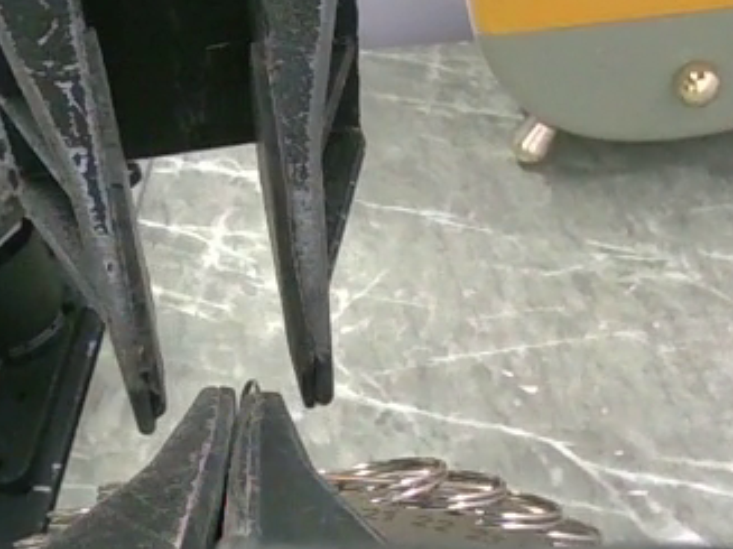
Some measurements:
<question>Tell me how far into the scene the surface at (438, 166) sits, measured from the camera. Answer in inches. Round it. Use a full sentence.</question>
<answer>Looking through the camera, the surface at (438, 166) is about 23in away.</answer>
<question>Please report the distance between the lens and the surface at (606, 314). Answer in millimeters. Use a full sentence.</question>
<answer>The surface at (606, 314) has a depth from the camera of 479mm.</answer>
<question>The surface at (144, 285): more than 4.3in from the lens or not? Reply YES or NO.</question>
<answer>YES</answer>
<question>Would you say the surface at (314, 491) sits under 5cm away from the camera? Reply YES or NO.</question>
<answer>NO</answer>
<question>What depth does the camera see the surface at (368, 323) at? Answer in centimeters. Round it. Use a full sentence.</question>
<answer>The surface at (368, 323) is at a depth of 49cm.</answer>
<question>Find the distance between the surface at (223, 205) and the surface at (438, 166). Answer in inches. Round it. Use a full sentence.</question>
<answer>In the real scene, the surface at (223, 205) and the surface at (438, 166) are separated by 5in, point to point.</answer>
